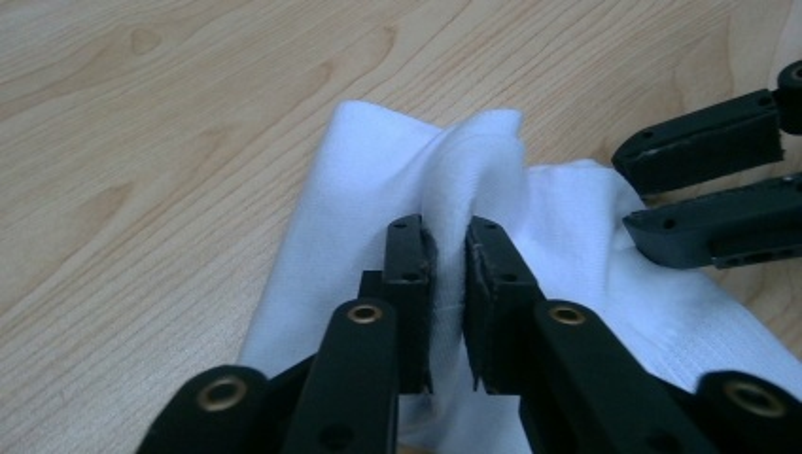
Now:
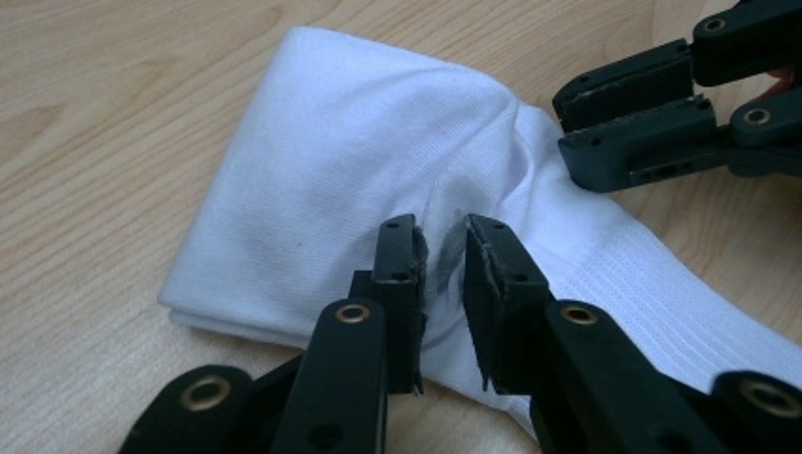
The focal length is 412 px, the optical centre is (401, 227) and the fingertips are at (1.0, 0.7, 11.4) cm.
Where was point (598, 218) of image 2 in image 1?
[684, 294]
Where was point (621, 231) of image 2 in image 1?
[715, 312]
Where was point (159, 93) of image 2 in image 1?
[219, 164]
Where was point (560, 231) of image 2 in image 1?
[642, 306]
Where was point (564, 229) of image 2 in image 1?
[646, 304]
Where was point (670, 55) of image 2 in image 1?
[751, 109]
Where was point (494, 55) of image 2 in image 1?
[552, 96]
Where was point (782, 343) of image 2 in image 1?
out of view
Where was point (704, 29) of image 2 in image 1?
[791, 76]
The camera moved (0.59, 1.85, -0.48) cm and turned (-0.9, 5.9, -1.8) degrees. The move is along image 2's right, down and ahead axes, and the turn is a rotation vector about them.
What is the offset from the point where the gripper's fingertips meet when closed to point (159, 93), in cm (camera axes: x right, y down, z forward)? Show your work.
In image 1: (219, 164)
Lens distortion: small
Corrected for the turn = (219, 164) rotated by (0.9, -5.9, 1.8) degrees = (167, 147)
Disparity in y = 147 - 93 = 54 px
Pixels from centre = 147 - 227 = -80 px
Depth = (focal length * move down - pixels from centre * move ahead) / disparity = (412 * 1.85 - (-80) * (-0.48)) / 54 = (762.2 - 38.4) / 54 = 723.8 / 54 = 13.4 cm
Right of the camera = (x - centre x) * depth / focal length = (159 - 401) * 13.4 / 412 = -7.9 cm
Down from the camera = (y - centre y) * depth / focal length = (93 - 227) * 13.4 / 412 = -4.4 cm
From the fingertips = (right, down, depth) - fingertips = (-7.9, -4.4, 13.4) - (1.0, 0.7, 11.4) = (-8.9, -5.1, 2.0) cm
If I closed now, would that point be between the fingertips? no
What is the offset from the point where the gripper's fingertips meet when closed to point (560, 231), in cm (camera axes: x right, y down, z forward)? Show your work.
In image 1: (642, 306)
Lens distortion: small
Corrected for the turn = (642, 306) rotated by (0.9, -5.9, 1.8) degrees = (585, 302)
Disparity in y = 302 - 231 = 71 px
Pixels from centre = 302 - 227 = 75 px
Depth = (focal length * move down - pixels from centre * move ahead) / disparity = (412 * 1.85 - 75 * (-0.48)) / 71 = (762.2 - (-36)) / 71 = 798.2 / 71 = 11.2 cm
Right of the camera = (x - centre x) * depth / focal length = (560 - 401) * 11.2 / 412 = 4.3 cm
Down from the camera = (y - centre y) * depth / focal length = (231 - 227) * 11.2 / 412 = 0.1 cm
From the fingertips = (right, down, depth) - fingertips = (4.3, 0.1, 11.2) - (1.0, 0.7, 11.4) = (3.3, -0.6, -0.2) cm
If I closed now, would that point be between the fingertips? maybe
